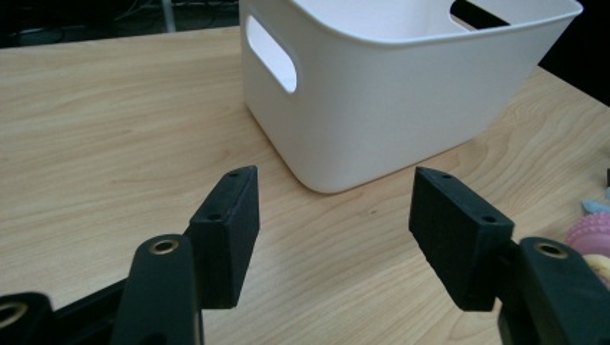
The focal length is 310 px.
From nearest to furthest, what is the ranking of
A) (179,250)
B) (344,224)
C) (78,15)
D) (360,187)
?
(179,250)
(344,224)
(360,187)
(78,15)

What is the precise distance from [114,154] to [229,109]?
11.7cm

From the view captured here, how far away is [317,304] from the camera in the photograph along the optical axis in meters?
0.216

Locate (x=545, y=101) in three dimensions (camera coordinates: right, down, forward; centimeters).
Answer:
(35.2, -10.5, 45.3)

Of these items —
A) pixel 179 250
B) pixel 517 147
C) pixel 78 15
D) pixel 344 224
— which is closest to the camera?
pixel 179 250

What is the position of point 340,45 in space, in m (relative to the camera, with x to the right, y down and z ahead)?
(0.018, -0.067, 0.165)

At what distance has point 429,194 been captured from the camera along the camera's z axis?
0.294 ft

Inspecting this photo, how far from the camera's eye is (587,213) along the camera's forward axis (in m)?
0.310

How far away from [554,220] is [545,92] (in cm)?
27.2

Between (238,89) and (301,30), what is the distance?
19.0cm

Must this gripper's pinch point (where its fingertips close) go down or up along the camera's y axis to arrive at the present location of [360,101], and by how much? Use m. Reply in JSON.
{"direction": "up", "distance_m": 0.052}

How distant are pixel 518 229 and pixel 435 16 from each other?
0.261 metres

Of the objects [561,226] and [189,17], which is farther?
[189,17]

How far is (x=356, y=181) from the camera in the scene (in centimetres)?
27.1

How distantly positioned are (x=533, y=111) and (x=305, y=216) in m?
0.375

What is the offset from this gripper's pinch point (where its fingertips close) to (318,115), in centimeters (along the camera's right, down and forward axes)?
(-0.1, -4.6, 9.5)

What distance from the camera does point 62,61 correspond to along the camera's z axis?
34.3cm

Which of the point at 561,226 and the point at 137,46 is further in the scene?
the point at 137,46

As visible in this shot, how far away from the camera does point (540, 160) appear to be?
0.358m

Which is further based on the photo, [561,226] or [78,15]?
[78,15]

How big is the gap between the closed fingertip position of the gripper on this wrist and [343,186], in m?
0.156

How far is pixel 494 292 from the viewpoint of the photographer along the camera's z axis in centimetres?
7.2

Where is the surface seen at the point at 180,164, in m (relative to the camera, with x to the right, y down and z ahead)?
(-0.109, -0.007, 0.274)

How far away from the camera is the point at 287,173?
0.287 m

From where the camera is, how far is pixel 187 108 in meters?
0.324

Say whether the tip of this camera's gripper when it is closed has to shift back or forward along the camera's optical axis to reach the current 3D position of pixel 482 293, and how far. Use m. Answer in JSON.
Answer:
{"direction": "back", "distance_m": 0.041}

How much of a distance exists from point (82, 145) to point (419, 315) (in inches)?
12.05
